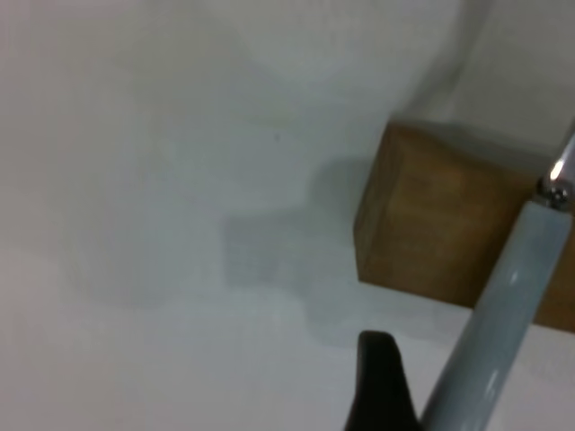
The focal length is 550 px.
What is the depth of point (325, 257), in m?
0.161
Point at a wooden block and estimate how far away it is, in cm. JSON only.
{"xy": [440, 206], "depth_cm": 12.4}
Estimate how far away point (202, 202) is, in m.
0.158
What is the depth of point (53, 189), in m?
0.161
